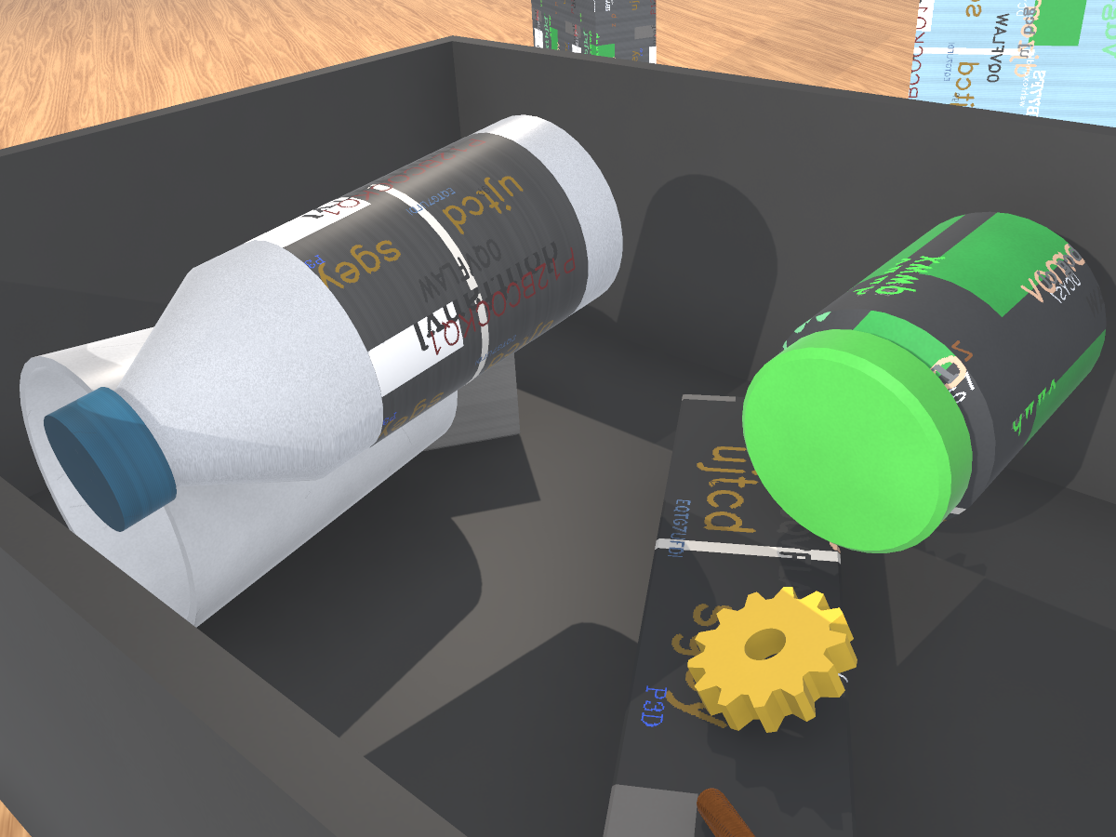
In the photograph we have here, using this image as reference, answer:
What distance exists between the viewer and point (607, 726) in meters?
0.277

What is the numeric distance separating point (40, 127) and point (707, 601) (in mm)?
785

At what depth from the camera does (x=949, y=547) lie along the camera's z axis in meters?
0.334

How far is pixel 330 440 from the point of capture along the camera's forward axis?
0.248m

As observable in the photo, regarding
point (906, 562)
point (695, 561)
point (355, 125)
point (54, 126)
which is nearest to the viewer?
point (695, 561)

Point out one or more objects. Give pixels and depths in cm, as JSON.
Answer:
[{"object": "jar", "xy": [923, 380], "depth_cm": 24.7}]

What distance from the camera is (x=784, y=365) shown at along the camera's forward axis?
0.262 meters

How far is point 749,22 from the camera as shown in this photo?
1.074 metres

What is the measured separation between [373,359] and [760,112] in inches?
7.73

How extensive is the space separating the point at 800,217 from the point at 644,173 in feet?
0.232

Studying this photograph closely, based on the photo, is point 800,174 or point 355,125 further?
point 355,125

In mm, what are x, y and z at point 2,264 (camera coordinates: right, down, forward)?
(-183, -51, 352)

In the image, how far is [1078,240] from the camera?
32.2 cm

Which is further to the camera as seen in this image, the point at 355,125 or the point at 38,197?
the point at 355,125

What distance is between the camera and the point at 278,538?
0.987ft

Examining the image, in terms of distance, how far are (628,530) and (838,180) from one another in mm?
140

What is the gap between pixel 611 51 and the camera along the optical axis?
1.855 feet

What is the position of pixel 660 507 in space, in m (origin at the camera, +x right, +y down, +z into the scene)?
(0.035, 0.030, 0.360)
